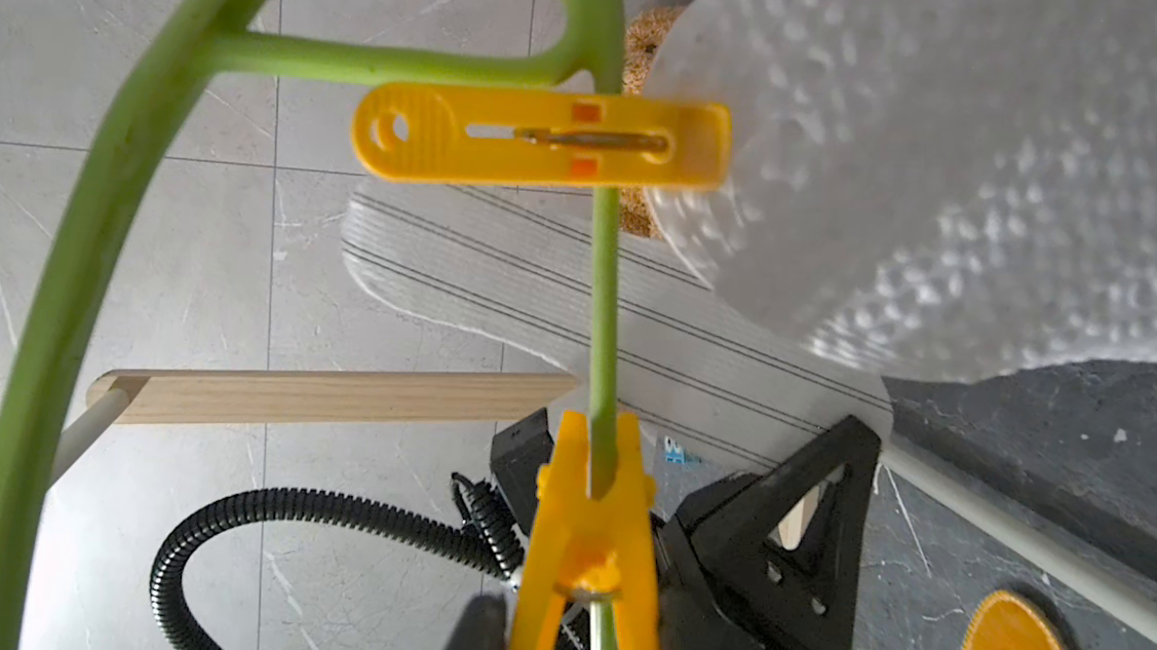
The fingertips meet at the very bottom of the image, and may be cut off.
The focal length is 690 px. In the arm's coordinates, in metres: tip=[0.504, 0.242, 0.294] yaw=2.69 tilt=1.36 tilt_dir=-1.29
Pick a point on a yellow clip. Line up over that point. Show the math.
Yellow clip: pixel (579, 576)
Spot straight below the gripper: (615, 627)
Gap right in the image ~ -0.002 m
Gap up in the image ~ 0.007 m
Image right, in the arm's axes = (cos(yaw), sin(yaw)) = (cos(2.69), sin(2.69)) = (-0.900, 0.436)
Image up, in the arm's axes = (-sin(yaw), cos(yaw)) = (-0.436, -0.900)
Move = gap right * image right + gap up * image up = -0.002 * (-0.900, 0.436) + 0.007 * (-0.436, -0.900) = (-0.001, -0.007) m
Target = tip + move = (0.504, 0.242) + (-0.001, -0.007) = (0.503, 0.235) m
Distance to move = sqrt((-0.001)**2 + (-0.007)**2) = 0.007 m
Lined up before moving (within 0.02 m)? 0.007 < 0.02, so yes
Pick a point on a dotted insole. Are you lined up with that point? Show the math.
Dotted insole: pixel (1081, 173)
Spot straight below the gripper: (615, 627)
Gap right in the image ~ 0.020 m
Gap up in the image ~ 0.070 m
Image right, in the arm's axes = (cos(yaw), sin(yaw)) = (cos(2.69), sin(2.69)) = (-0.900, 0.436)
Image up, in the arm's axes = (-sin(yaw), cos(yaw)) = (-0.436, -0.900)
Move = gap right * image right + gap up * image up = 0.020 * (-0.900, 0.436) + 0.070 * (-0.436, -0.900) = (-0.049, -0.054) m
Target = tip + move = (0.504, 0.242) + (-0.049, -0.054) = (0.455, 0.188) m
Distance to move = sqrt((-0.049)**2 + (-0.054)**2) = 0.073 m
Lined up (within 0.02 m)? 0.073 >= 0.02, so no
